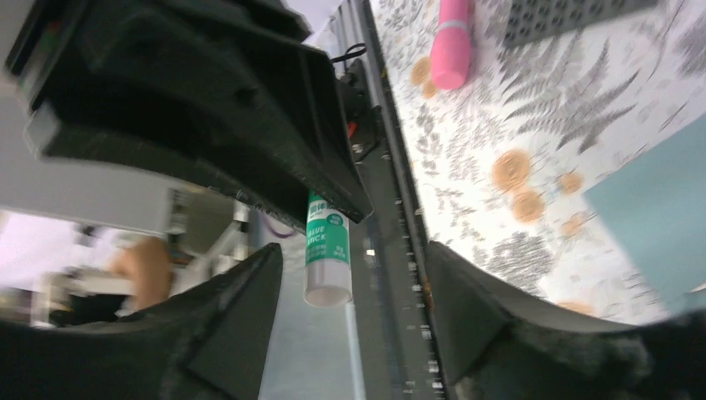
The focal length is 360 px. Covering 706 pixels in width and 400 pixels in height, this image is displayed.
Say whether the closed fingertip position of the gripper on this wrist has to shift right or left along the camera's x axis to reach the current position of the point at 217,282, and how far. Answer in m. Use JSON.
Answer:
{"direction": "left", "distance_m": 0.037}

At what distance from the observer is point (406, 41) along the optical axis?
53.2cm

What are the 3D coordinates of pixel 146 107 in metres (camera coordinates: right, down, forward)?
(-0.079, -0.036, 0.135)

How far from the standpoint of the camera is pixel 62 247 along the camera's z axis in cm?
225.1

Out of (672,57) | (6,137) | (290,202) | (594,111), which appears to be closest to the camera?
(290,202)

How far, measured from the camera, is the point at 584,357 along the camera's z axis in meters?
0.047

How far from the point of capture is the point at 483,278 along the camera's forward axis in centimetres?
9.9

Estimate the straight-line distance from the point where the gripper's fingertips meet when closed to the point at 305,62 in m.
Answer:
0.082

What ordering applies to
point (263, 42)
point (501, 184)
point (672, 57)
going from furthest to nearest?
point (501, 184)
point (672, 57)
point (263, 42)

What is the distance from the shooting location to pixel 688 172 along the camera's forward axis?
0.777 feet

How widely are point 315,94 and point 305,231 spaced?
65 mm

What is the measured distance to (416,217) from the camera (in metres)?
0.433

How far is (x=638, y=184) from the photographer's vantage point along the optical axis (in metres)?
0.257

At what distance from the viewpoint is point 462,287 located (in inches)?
3.94

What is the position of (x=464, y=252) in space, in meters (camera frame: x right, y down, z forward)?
(0.109, 0.050, 0.366)

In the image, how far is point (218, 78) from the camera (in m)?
0.112

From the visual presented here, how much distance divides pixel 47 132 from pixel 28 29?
2.9 cm

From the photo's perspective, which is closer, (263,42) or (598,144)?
(263,42)

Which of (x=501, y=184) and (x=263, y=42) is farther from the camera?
(x=501, y=184)

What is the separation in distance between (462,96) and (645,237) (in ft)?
0.781

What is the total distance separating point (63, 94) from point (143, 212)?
7.442 ft

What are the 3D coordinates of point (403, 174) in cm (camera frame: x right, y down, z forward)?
(6.1, -3.8, 46.9)

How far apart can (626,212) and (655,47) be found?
5.02 inches

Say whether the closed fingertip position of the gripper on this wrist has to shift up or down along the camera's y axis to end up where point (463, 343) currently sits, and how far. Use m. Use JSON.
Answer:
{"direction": "down", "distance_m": 0.021}

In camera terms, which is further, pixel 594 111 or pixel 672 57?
pixel 594 111

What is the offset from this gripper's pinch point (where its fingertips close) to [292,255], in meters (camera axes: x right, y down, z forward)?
(-0.117, 0.076, 0.514)

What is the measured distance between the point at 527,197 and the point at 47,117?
0.329 metres
